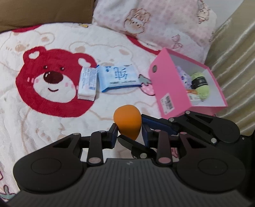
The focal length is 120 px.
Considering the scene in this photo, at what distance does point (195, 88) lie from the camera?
0.440 meters

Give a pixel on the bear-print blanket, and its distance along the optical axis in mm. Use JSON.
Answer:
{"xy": [48, 111], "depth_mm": 207}

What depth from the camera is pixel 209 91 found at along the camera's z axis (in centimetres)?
43.4

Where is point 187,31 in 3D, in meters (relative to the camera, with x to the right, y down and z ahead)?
(0.284, -0.321, 0.460)

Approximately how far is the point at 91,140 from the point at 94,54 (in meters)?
0.324

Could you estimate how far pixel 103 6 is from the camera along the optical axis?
36.5 cm

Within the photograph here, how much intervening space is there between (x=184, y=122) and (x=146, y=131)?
5.4 cm

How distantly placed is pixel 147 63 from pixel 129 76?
0.128m

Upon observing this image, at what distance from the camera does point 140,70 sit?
394mm

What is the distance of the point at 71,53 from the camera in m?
0.308

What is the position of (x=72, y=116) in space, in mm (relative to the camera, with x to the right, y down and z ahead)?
(-119, 39, 230)

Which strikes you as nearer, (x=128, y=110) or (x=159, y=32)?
(x=128, y=110)

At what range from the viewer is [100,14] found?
0.385 m

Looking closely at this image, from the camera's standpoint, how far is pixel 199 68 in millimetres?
442

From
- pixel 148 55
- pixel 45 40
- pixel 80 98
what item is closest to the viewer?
pixel 80 98

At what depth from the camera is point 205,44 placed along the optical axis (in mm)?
506

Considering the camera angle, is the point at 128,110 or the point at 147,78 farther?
the point at 147,78

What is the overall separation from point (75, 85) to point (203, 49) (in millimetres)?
650
